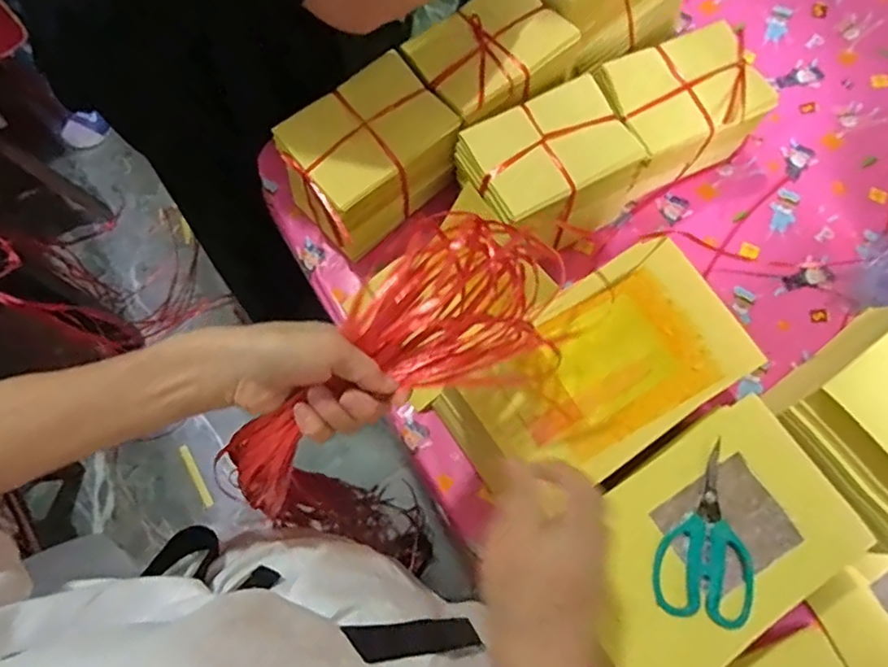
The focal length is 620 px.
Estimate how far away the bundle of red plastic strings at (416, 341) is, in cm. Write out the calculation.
Opposite edges: (218, 456), (552, 249)
Physical size ~ 27.5 cm
Size in the image = sqrt((552 - 218)**2 + (456 - 249)**2) = 393 px
Depth = focal length * physical size / size in the image = 620 * 27.5 / 393 = 43.4 cm
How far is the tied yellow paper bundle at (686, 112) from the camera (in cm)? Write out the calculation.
Opposite edges: (726, 22), (626, 202)
Physical size ~ 24.1 cm
Size in the image = sqrt((726 - 626)**2 + (202 - 22)**2) = 206 px
Depth = focal length * physical size / size in the image = 620 * 24.1 / 206 = 72.5 cm
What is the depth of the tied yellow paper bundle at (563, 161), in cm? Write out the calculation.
Opposite edges: (462, 187), (608, 103)
Physical size ~ 19.0 cm
Size in the image = sqrt((608 - 462)**2 + (187 - 103)**2) = 168 px
Depth = focal length * physical size / size in the image = 620 * 19.0 / 168 = 70.1 cm
